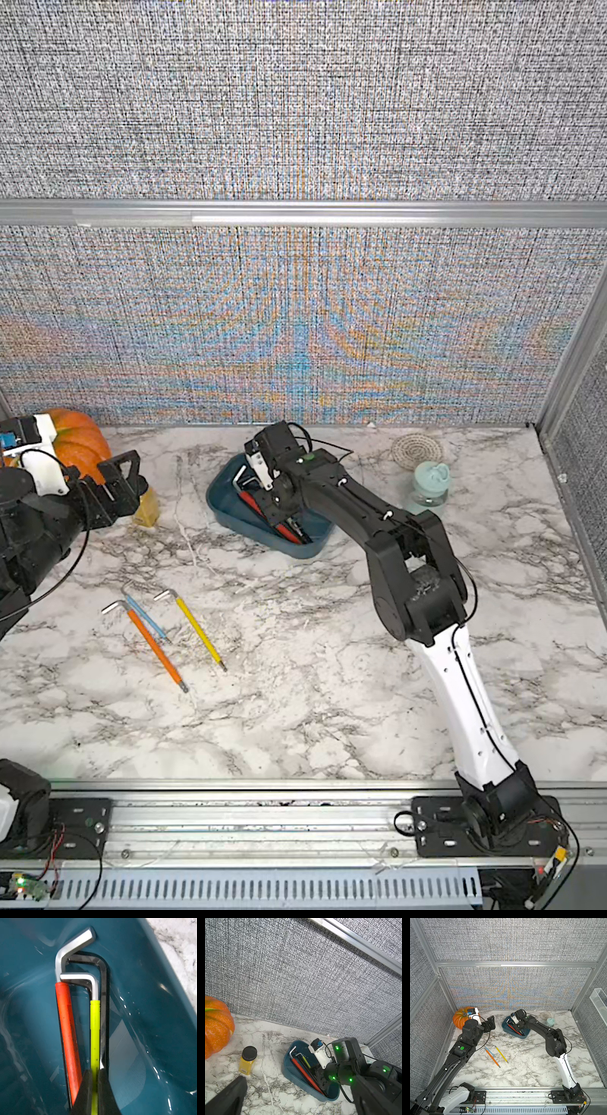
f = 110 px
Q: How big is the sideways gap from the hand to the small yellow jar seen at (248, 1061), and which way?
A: Left: 5.7in
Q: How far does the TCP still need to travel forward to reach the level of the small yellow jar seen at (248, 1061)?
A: Roughly 7.1in
